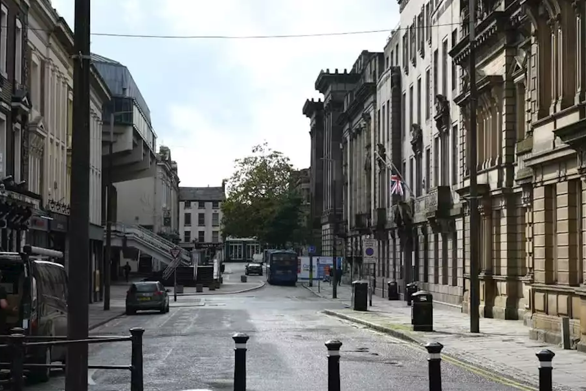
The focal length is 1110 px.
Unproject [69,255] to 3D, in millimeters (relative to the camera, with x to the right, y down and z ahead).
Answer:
(-2645, 706, 13232)

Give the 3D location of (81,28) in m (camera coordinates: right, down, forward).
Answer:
(-2.48, -1.95, 13.10)

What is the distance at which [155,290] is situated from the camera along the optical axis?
45.7 m

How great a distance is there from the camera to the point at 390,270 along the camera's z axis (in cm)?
6896

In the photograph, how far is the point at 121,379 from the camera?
19.0 m

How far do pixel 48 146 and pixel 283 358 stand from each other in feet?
98.4

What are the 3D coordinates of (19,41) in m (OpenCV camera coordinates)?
(-10.42, -5.88, 42.68)

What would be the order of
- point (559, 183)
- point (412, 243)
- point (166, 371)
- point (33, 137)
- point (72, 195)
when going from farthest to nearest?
1. point (412, 243)
2. point (33, 137)
3. point (559, 183)
4. point (166, 371)
5. point (72, 195)

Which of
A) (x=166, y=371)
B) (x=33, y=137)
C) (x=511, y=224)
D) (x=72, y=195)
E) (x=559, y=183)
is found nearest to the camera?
(x=72, y=195)

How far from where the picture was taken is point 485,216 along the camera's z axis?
40.2 meters

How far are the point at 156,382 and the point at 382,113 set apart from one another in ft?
179

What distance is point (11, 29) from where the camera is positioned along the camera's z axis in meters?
41.1

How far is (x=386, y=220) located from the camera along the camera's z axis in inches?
2727

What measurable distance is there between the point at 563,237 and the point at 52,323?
13.1 meters

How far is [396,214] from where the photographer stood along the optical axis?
60398mm

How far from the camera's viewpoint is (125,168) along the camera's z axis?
3139 inches

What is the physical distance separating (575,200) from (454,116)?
21.5 meters

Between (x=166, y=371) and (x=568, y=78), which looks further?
(x=568, y=78)

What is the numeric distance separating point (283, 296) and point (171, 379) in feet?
161

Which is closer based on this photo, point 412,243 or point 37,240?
point 37,240

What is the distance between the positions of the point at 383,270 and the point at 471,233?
42.7 meters

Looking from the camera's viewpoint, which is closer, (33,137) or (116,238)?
(33,137)

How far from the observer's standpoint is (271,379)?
1853 centimetres
